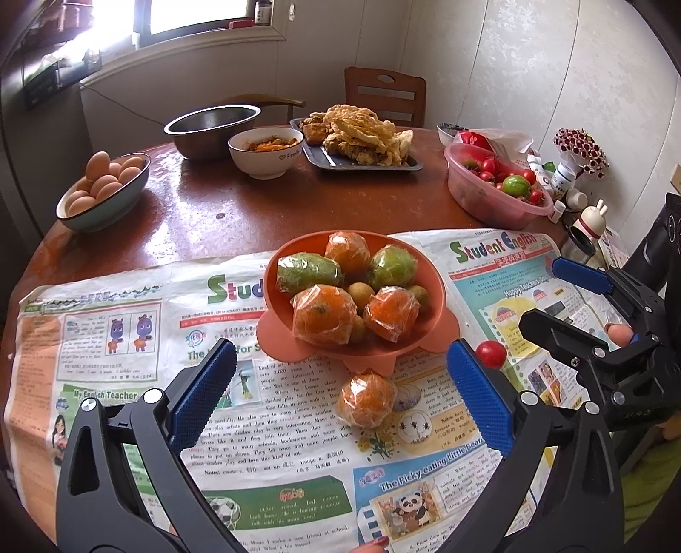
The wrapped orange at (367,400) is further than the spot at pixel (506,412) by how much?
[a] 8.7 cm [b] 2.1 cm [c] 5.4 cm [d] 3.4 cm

[a]

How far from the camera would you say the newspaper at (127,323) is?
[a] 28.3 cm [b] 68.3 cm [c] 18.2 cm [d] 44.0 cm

[c]

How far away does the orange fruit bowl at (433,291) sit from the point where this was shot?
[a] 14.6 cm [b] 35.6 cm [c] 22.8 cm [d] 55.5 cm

[c]

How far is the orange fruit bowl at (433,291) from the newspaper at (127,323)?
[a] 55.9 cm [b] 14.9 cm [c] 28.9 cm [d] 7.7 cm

[c]

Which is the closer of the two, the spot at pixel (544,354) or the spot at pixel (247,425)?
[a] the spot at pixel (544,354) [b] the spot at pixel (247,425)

[b]

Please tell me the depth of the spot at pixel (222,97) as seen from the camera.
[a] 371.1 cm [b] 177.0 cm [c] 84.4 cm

[c]

